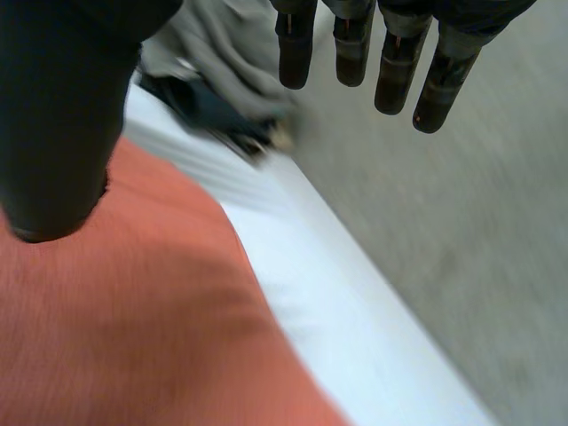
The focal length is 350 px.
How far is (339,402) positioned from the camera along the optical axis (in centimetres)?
28.4

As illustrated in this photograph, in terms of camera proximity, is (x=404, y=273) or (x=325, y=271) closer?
(x=325, y=271)

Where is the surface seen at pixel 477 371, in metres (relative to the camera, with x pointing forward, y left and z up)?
(0.533, -0.302, -0.248)

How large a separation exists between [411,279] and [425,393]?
23.9 cm

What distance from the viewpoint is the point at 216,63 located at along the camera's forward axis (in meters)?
0.521

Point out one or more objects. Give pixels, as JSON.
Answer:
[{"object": "orange towel", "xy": [134, 329]}]

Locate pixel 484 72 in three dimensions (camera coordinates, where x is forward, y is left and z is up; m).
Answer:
(0.608, -0.357, 0.242)

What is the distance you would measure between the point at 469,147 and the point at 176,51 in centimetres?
50.7

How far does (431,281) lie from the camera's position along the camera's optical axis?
0.598 meters

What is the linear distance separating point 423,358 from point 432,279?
153 millimetres

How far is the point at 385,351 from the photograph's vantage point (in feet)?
1.366

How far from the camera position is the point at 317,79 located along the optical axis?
33.05 inches

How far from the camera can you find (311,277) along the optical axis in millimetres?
422

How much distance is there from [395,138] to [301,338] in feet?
1.637

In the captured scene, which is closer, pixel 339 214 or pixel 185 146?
pixel 185 146

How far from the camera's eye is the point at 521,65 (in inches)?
22.65

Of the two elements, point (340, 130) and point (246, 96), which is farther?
point (340, 130)

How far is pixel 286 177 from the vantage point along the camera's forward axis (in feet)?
2.186
